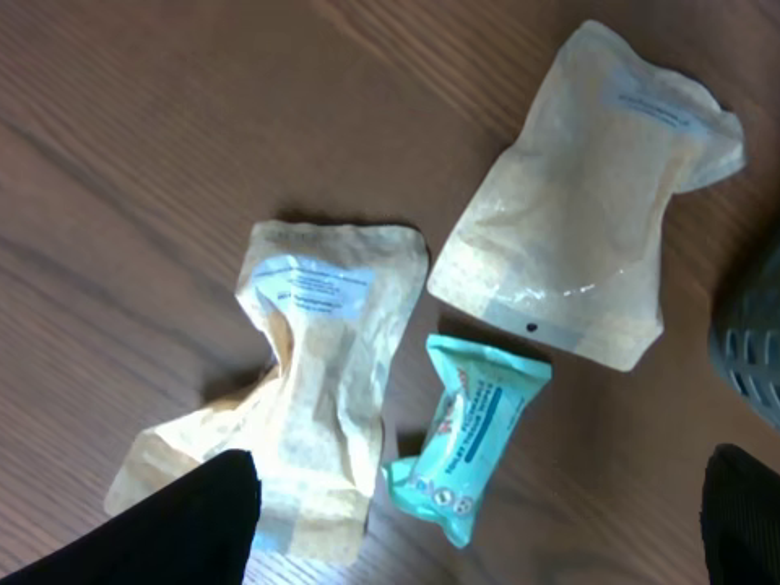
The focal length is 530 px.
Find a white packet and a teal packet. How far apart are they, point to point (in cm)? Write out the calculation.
White packet: at (546, 268), depth: about 34.1 cm
Teal packet: at (437, 480), depth: about 32.5 cm
Difference across the image: about 14.8 cm
Depth difference = 34.1 - 32.5 = 1.6 cm
Total distance = sqrt(difference across the image^2 + depth difference^2) = sqrt(14.8^2 + 1.6^2) = 14.9 cm
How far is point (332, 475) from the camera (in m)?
0.345
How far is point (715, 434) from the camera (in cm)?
38.0
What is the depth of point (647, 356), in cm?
37.7
